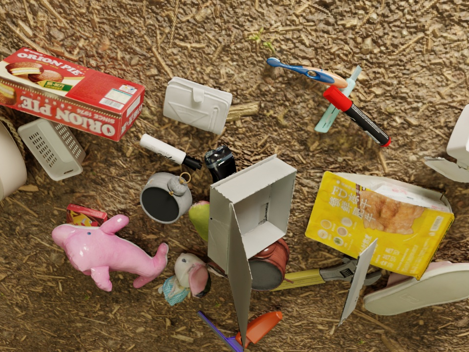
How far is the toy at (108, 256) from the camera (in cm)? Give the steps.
Opposite edges: (60, 225), (146, 284)
Real size across the view ≈ 22.7 cm
Size in pixels = √((146 − 60)² + (284 − 225)²) = 104 px
Focal length ≈ 450 px
Depth = focal length × real size ÷ size in pixels = 450 × 22.7 ÷ 104 = 98.2 cm
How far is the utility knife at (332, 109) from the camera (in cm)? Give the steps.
Opposite edges: (360, 66), (319, 132)
Real size across the view ≈ 12.7 cm
Size in pixels = √((360 − 319)² + (132 − 66)²) = 78 px
Depth = focal length × real size ÷ size in pixels = 450 × 12.7 ÷ 78 = 73.3 cm
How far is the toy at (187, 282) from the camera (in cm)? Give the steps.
Opposite edges: (199, 258), (170, 305)
Real size across the view ≈ 12.6 cm
Size in pixels = √((199 − 170)² + (305 − 258)²) = 55 px
Depth = focal length × real size ÷ size in pixels = 450 × 12.6 ÷ 55 = 103.1 cm
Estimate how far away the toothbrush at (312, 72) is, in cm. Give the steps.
Opposite edges: (268, 58), (347, 84)
Real size across the view ≈ 13.4 cm
Size in pixels = √((347 − 268)² + (84 − 58)²) = 83 px
Depth = focal length × real size ÷ size in pixels = 450 × 13.4 ÷ 83 = 72.7 cm
